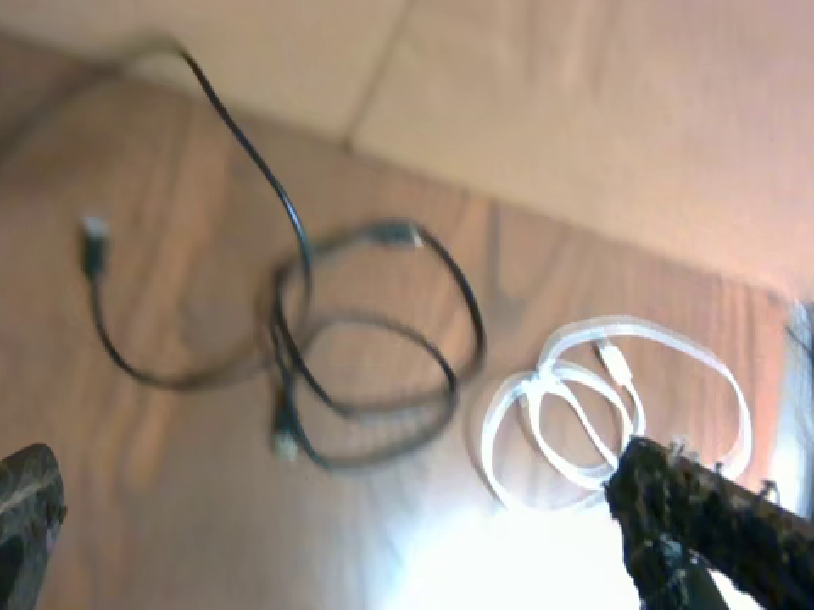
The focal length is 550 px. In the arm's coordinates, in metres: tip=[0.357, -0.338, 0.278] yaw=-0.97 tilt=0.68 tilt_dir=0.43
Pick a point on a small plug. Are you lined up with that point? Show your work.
Small plug: pixel (97, 236)
Spot straight below the gripper: (271, 456)
Error right in the image ≈ -0.124 m
Error up in the image ≈ 0.146 m
Image right, in the arm's axes = (cos(yaw), sin(yaw)) = (cos(-0.97), sin(-0.97)) = (0.565, -0.825)
Image up, in the arm's axes = (-sin(yaw), cos(yaw)) = (0.825, 0.565)
Move = error right × image right + error up × image up = -0.124 × (0.565, -0.825) + 0.146 × (0.825, 0.565) = (0.050, 0.185) m
New position = tip + move = (0.357, -0.338) + (0.050, 0.185) = (0.407, -0.153) m
Length of the move = √(0.050² + 0.185²) = 0.192 m
Lined up (within 0.02 m)? 0.192 ≥ 0.02, so no
